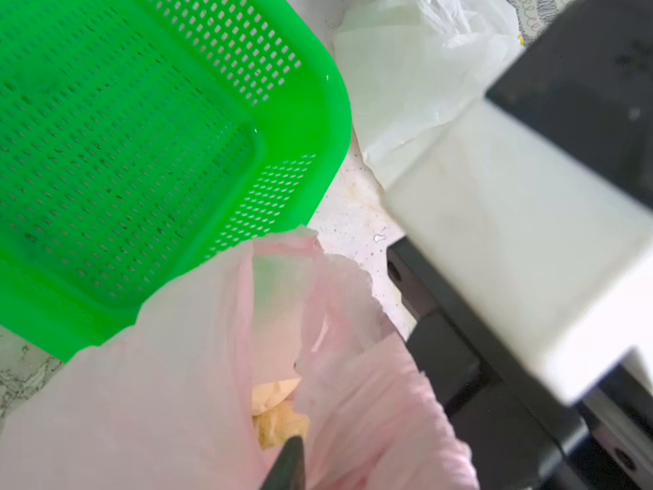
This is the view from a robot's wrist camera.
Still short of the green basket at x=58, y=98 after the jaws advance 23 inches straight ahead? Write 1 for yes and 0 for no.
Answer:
0
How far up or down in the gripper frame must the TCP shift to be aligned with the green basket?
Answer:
Up: 1.0 inches.
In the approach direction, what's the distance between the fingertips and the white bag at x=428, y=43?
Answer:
Approximately 14.1 inches.
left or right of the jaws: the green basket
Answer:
Left.
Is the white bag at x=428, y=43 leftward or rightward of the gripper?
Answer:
Right.
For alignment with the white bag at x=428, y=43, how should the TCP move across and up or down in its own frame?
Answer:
Right: 2.2 inches / up: 1.9 inches.
